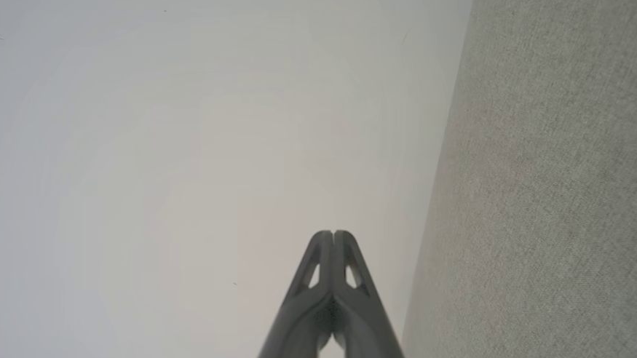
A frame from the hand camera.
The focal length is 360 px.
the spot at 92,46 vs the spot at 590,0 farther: The spot at 92,46.
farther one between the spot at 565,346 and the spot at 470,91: The spot at 470,91.
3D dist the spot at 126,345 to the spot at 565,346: 90 cm.
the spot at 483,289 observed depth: 26 cm.
